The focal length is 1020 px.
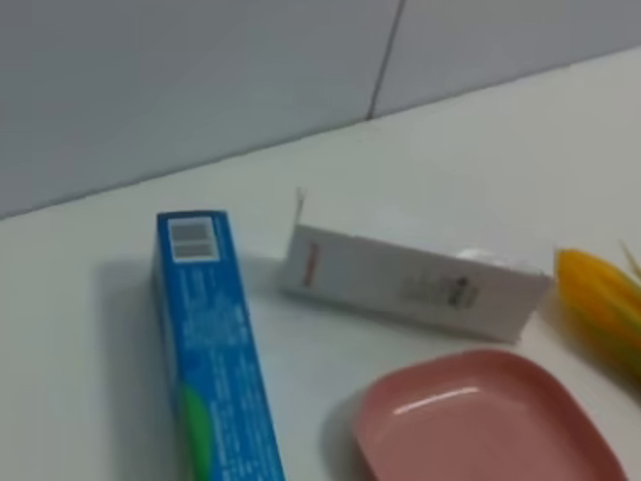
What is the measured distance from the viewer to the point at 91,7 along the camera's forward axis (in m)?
0.598

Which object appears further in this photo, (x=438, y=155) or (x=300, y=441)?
(x=438, y=155)

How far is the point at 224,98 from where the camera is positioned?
717 mm

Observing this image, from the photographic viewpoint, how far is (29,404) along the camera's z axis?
0.570 m

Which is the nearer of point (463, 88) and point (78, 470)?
point (78, 470)

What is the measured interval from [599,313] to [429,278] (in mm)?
120

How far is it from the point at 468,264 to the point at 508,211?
173 mm

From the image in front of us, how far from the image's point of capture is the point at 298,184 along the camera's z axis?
2.508 feet

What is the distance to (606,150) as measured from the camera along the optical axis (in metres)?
0.875

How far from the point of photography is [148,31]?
63.5cm

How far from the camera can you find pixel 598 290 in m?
0.674

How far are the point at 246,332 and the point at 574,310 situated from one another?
0.797 feet

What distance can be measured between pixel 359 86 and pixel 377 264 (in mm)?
207

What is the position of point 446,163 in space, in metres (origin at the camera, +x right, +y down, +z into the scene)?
(0.099, -0.060, 0.815)

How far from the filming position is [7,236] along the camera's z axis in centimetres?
66.7

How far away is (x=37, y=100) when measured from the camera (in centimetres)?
62.2

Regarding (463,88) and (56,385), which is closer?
(56,385)

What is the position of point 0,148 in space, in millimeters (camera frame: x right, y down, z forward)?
(-199, -57, 632)

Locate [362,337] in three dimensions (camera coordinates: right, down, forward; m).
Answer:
(0.027, 0.063, 0.661)

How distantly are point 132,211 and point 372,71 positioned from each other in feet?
0.717

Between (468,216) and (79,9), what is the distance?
32.8 centimetres
